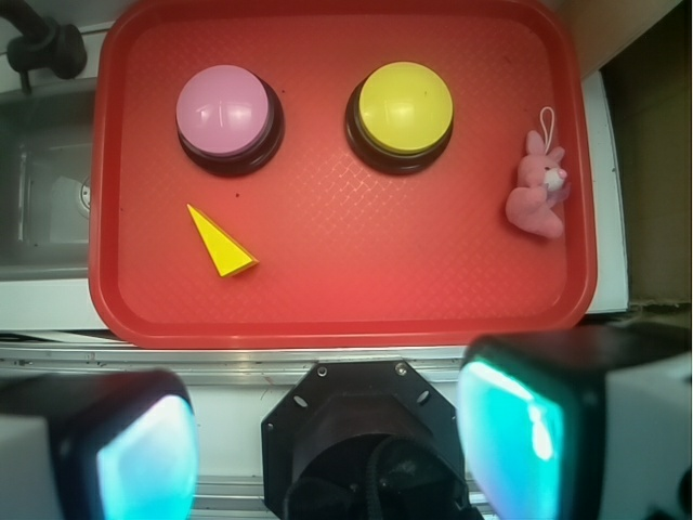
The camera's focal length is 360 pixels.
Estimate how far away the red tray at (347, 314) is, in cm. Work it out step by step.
Real size ≈ 41.8 cm
Opposite edges: (92, 174), (589, 174)
Size in the image = 589 - 92 = 497 px
Depth = focal length * real size / size in the image = 360 * 41.8 / 497 = 30.3 cm
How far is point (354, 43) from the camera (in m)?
0.309
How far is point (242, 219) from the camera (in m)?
0.300
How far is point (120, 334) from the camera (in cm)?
28.3
